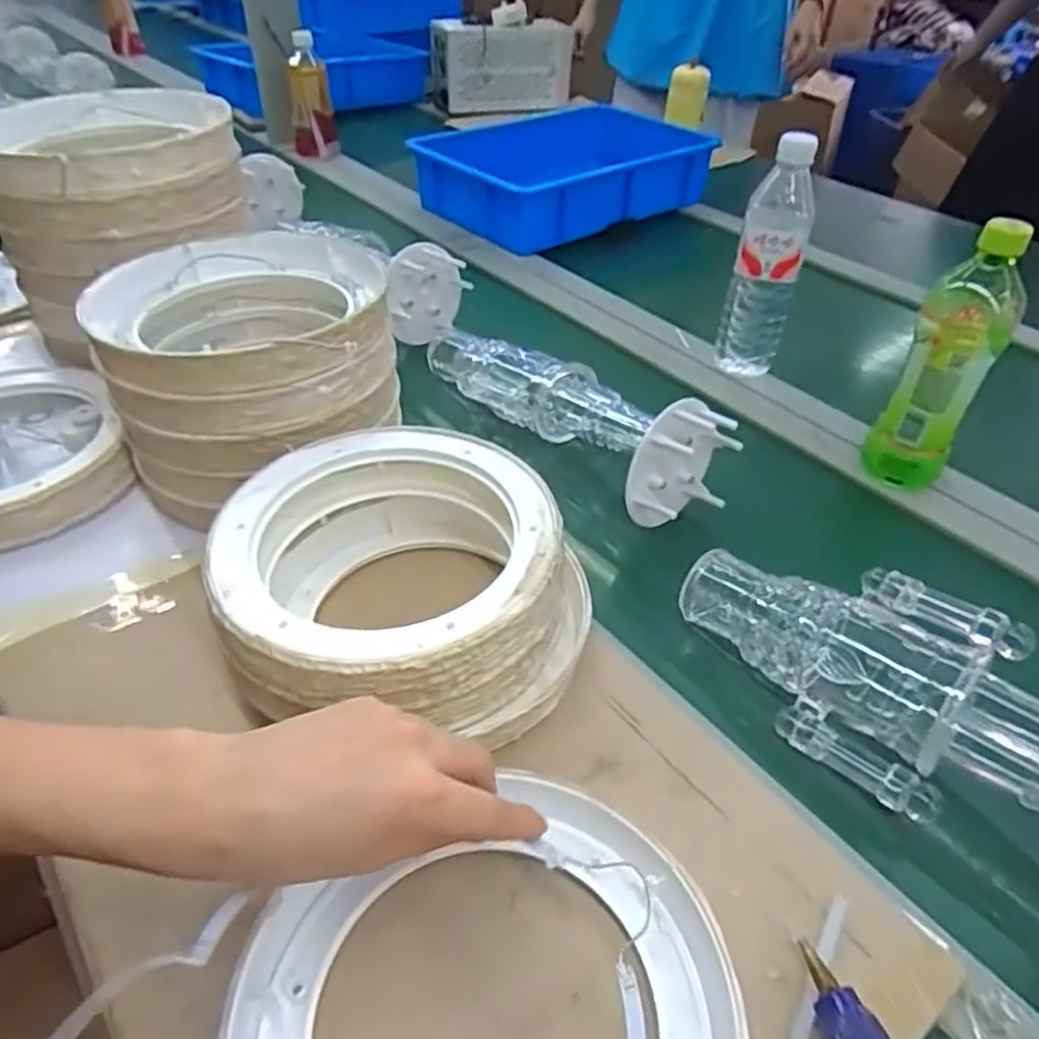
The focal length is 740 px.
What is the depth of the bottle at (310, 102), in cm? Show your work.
Edges: (296, 29), (319, 158)
Physical span ≈ 22.5 cm
Span in pixels = √((319 - 296)² + (158 - 29)²) = 131 px
Distance = focal length × physical span / span in pixels = 740 × 22.5 / 131 = 127.1 cm
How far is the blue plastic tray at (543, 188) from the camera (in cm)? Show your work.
Edges: (420, 202), (717, 143)
Physical span ≈ 45.9 cm
Span in pixels = √((717 - 420)² + (202 - 143)²) = 303 px
Distance = focal length × physical span / span in pixels = 740 × 45.9 / 303 = 112.1 cm
